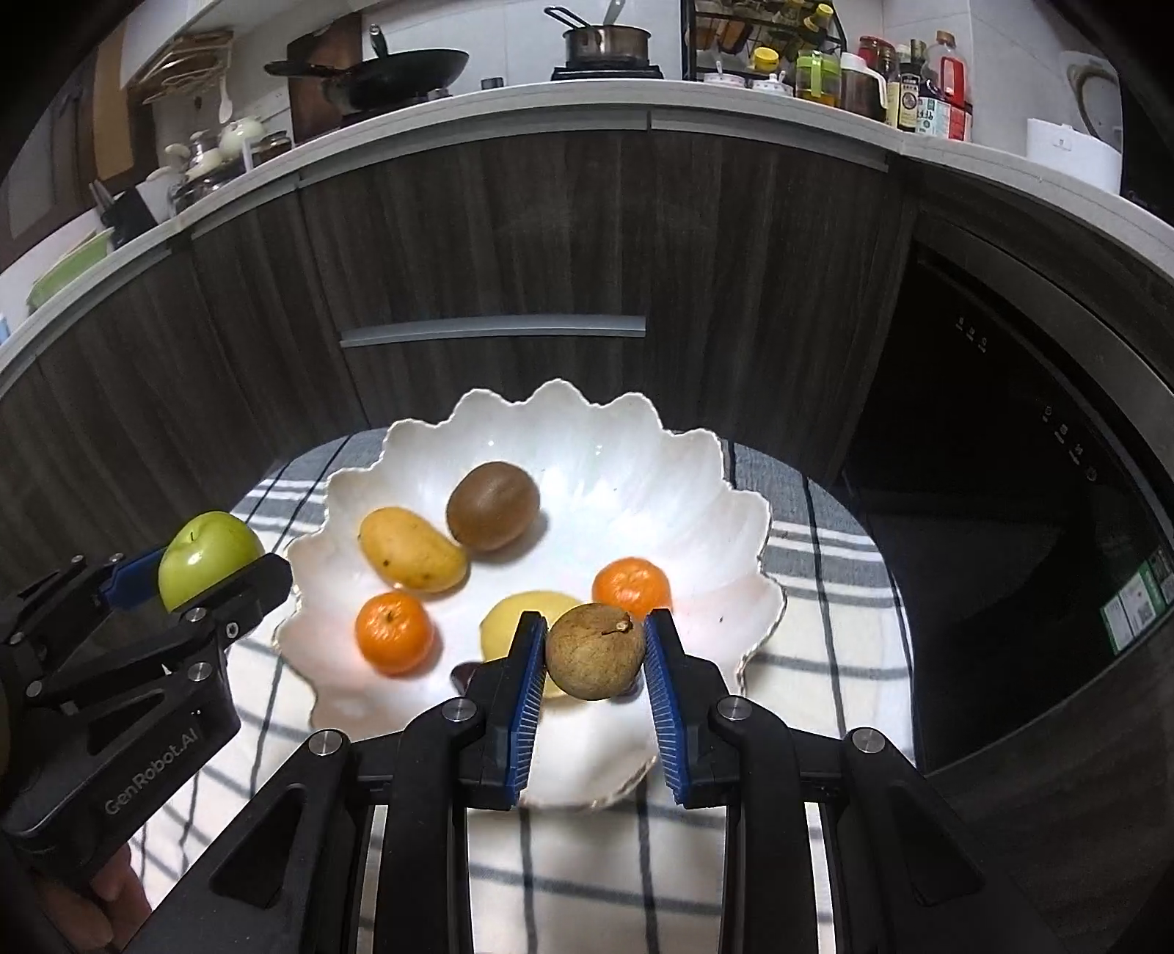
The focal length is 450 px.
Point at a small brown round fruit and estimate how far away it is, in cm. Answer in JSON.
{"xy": [595, 652], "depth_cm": 10.8}
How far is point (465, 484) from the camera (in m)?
0.29
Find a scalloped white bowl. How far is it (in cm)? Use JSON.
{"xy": [588, 440], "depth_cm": 32.7}
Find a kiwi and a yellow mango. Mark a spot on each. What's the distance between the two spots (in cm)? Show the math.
Kiwi: at (493, 505), depth ≈ 27.6 cm
Yellow mango: at (410, 547), depth ≈ 26.4 cm
Difference across the image ≈ 5.8 cm
Depth difference = 27.6 - 26.4 = 1.2 cm
Total distance = √(difference across the image² + depth difference²) = √(5.8² + 1.2²) = 5.9 cm
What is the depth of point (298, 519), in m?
0.34
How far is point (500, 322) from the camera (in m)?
0.71
